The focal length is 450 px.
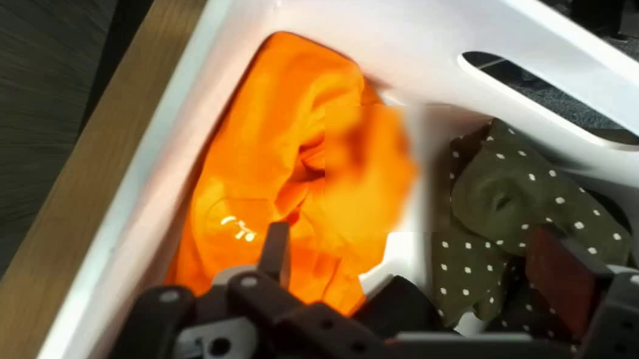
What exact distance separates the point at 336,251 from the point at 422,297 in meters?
0.068

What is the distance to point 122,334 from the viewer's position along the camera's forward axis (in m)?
0.095

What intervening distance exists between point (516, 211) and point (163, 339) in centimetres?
20.6

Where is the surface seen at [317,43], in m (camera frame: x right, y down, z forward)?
(-0.001, -0.071, 0.233)

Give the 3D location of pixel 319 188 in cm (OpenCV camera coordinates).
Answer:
(0.0, 0.5, 23.8)

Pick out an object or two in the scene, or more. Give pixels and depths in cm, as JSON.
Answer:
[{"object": "white rectangular plastic bin", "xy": [398, 21], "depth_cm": 17.9}]

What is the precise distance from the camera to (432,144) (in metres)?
0.282

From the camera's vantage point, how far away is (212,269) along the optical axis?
213 millimetres

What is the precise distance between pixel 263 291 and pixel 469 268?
18.8 centimetres

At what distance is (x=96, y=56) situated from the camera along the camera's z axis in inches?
24.03

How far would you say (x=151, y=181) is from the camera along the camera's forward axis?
0.391ft

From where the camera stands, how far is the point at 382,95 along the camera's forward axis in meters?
0.278

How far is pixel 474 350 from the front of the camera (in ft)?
0.303

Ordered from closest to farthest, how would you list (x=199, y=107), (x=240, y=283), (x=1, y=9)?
(x=240, y=283), (x=199, y=107), (x=1, y=9)

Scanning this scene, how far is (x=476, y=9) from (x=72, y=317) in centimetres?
15.1

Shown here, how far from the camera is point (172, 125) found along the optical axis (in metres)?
0.115

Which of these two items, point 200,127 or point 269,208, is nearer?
point 200,127

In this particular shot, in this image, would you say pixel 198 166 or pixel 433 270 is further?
pixel 433 270
